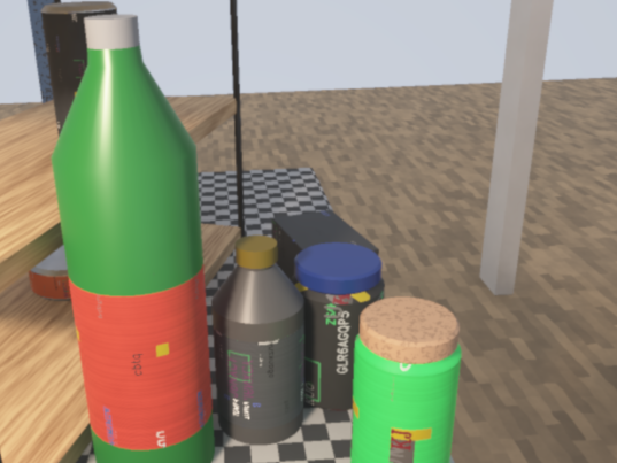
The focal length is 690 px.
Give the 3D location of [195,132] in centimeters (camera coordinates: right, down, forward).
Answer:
(-11.3, -9.9, 68.0)

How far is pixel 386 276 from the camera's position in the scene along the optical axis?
2.250 m

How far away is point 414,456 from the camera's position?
430mm

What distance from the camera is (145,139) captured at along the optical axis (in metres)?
0.379

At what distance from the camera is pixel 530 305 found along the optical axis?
208.4 centimetres

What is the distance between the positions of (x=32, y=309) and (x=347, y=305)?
1.120 feet

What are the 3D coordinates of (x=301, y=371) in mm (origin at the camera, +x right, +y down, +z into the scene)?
(-5, 105, 515)

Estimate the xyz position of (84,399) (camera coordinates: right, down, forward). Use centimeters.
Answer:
(-17.8, 13.4, 53.1)

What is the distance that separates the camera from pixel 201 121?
0.698m

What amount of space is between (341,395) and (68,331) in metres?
0.268

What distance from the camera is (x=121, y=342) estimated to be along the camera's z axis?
16.29 inches

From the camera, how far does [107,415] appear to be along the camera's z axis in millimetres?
440

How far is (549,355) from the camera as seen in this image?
183.5cm

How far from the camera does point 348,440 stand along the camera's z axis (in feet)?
1.709
